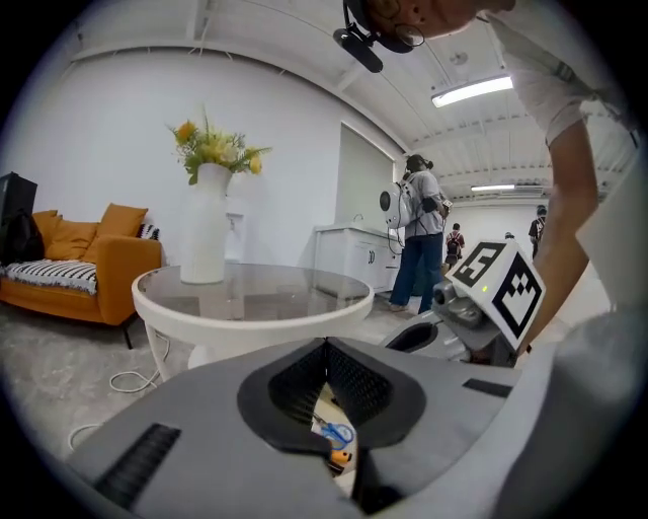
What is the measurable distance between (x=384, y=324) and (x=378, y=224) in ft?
5.668

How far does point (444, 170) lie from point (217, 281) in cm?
485.2

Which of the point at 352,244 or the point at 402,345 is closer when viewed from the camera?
the point at 402,345

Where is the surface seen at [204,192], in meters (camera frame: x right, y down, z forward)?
(-0.242, -0.136, 0.244)

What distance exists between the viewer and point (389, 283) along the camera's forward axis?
173.4 centimetres

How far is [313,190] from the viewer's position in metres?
1.600

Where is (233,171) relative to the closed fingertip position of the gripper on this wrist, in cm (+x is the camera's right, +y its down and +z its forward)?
(-21.8, -25.5, 18.2)

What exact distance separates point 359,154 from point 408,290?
2.074m

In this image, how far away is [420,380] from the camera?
45 mm

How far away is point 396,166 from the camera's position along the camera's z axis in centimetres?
264.9

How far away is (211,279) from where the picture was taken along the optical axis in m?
0.268

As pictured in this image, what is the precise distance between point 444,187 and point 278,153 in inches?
181.89

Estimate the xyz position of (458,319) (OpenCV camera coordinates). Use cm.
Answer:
(12.1, 5.5, 10.8)

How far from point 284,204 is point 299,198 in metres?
0.186

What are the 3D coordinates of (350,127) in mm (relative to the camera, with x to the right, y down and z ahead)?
(408, -2083, 1939)

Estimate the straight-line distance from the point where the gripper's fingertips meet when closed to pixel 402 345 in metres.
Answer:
0.099

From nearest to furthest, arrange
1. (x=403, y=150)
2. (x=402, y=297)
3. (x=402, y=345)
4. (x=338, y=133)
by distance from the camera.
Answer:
(x=402, y=345) → (x=402, y=297) → (x=338, y=133) → (x=403, y=150)

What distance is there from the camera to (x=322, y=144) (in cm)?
160.4

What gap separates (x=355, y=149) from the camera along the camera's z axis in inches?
79.49

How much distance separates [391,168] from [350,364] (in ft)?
11.007

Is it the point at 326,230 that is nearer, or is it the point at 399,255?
the point at 326,230

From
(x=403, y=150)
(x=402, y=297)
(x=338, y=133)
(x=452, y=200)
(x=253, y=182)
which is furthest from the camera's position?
(x=452, y=200)

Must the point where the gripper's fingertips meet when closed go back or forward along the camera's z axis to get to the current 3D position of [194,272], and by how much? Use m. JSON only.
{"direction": "forward", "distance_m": 0.133}

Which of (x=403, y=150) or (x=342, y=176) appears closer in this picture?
(x=342, y=176)

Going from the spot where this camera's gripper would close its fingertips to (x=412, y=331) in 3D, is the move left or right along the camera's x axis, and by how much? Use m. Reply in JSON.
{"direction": "right", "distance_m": 0.091}

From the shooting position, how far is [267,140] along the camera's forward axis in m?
1.250

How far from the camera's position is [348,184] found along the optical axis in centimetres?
197.4
